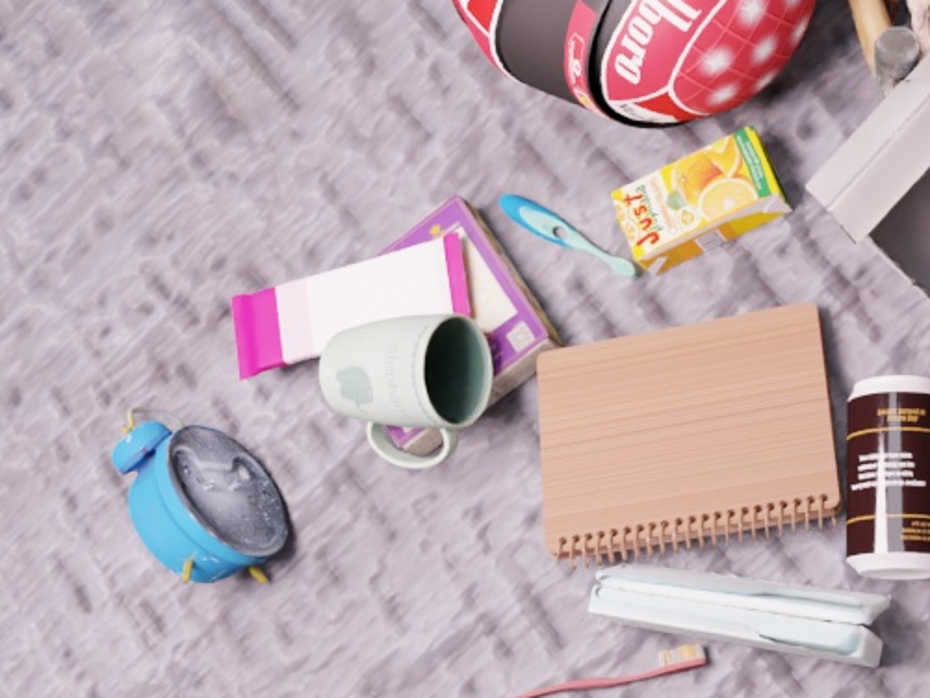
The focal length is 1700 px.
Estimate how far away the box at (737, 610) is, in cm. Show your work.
Opposite edges: (589, 591), (877, 636)
Physical size ≈ 19.8 cm
Apparent size = sqrt((877 - 589)^2 + (636 - 591)^2) = 291 px
Distance = focal length * physical size / apparent size = 1700 * 19.8 / 291 = 115.7 cm
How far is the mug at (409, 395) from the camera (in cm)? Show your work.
Opposite edges: (317, 382), (493, 382)
Physical size ≈ 12.7 cm
Apparent size = 493 - 317 = 176 px
Distance = focal length * physical size / apparent size = 1700 * 12.7 / 176 = 122.7 cm
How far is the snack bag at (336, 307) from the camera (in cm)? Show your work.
Opposite edges: (234, 340), (467, 272)
Physical size ≈ 18.4 cm
Apparent size = sqrt((467 - 234)^2 + (340 - 272)^2) = 243 px
Distance = focal length * physical size / apparent size = 1700 * 18.4 / 243 = 128.7 cm
